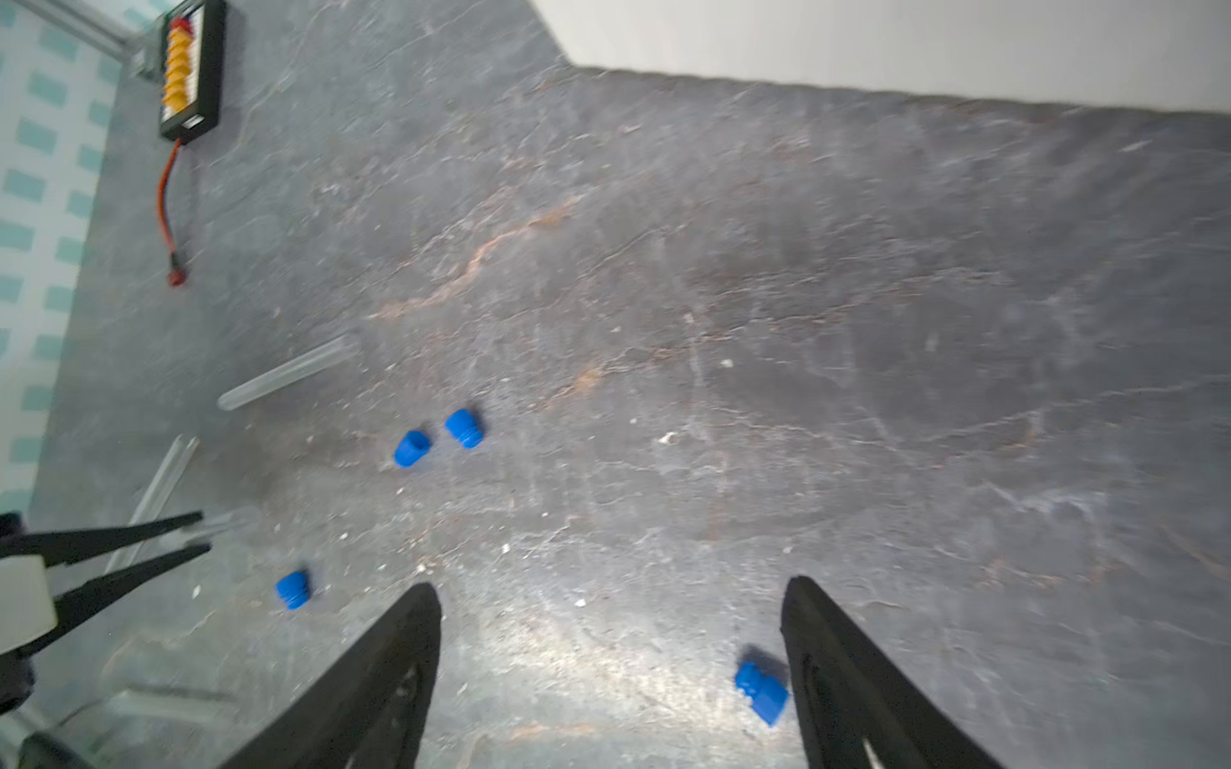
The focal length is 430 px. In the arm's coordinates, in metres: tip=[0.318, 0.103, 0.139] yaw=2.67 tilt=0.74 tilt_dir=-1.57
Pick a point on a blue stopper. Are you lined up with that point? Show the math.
Blue stopper: at (767, 693)
Going straight down, the gripper lands at: (709, 531)
Error right in the picture: about 0.024 m
Error up in the picture: about -0.058 m
Picture right, in the arm's axes = (cos(yaw), sin(yaw)) = (cos(2.67), sin(2.67)) = (-0.891, 0.454)
Picture up, in the arm's axes = (-sin(yaw), cos(yaw)) = (-0.454, -0.891)
Move = error right * picture right + error up * picture up = 0.024 * (-0.891, 0.454) + (-0.058) * (-0.454, -0.891) = (0.005, 0.063) m
Target = tip + move = (0.318, 0.103) + (0.005, 0.063) = (0.323, 0.166) m
Distance to move = sqrt(0.005^2 + 0.063^2) = 0.063 m
Lined up (within 0.02 m)? 0.063 >= 0.02, so no
